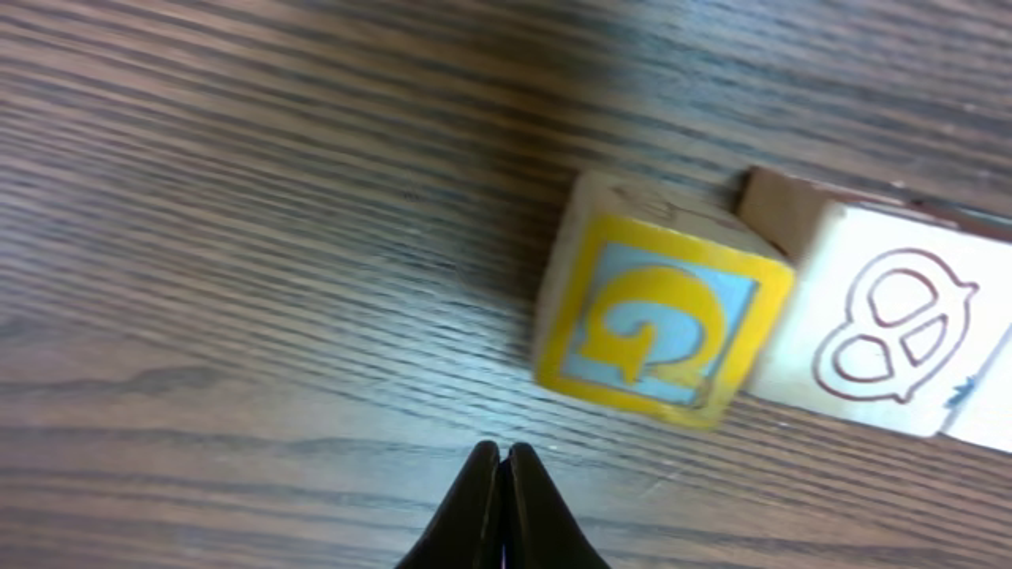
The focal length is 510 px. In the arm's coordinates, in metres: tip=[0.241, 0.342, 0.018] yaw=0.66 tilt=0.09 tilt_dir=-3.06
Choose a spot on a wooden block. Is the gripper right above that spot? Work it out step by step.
Wooden block: pixel (666, 286)
Spot straight below the gripper: (509, 398)
Gap right in the image ≈ 0.023 m
Gap up in the image ≈ 0.041 m
Image right, in the arm's axes = (cos(yaw), sin(yaw)) = (cos(0.66), sin(0.66)) = (0.790, 0.613)
Image up, in the arm's axes = (-sin(yaw), cos(yaw)) = (-0.613, 0.790)
Move = gap right × image right + gap up × image up = 0.023 × (0.790, 0.613) + 0.041 × (-0.613, 0.790) = (-0.007, 0.046) m
Target = tip + move = (0.241, 0.342) + (-0.007, 0.046) = (0.234, 0.388) m
Distance to move = √((-0.007)² + 0.046²) = 0.047 m
Lined up (within 0.02 m)? 0.047 ≥ 0.02, so no
